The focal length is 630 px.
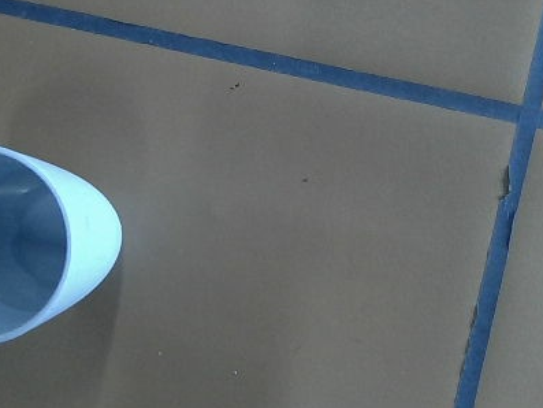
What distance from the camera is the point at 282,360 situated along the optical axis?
0.346 meters

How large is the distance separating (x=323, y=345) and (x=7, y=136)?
21.3cm

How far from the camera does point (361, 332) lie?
0.343m

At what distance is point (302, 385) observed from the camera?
345 millimetres

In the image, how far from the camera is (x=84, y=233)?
26.6cm

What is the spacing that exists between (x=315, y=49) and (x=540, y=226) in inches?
6.07

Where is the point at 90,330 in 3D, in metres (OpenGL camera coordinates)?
(-0.100, -0.070, -0.353)

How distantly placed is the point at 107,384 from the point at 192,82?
0.174m

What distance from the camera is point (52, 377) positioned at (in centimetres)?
35.4

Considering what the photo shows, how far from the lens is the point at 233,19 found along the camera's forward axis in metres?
0.351

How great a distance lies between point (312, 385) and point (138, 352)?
3.82 inches

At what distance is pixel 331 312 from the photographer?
34.4 centimetres

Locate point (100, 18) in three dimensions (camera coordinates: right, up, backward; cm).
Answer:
(-9.7, 10.5, -35.6)

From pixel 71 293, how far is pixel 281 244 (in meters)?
0.122

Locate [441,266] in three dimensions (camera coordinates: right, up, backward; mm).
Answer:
(91, -33, -341)

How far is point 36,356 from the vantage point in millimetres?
355

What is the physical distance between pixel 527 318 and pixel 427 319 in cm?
5.2

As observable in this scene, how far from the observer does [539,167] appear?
33.8 centimetres
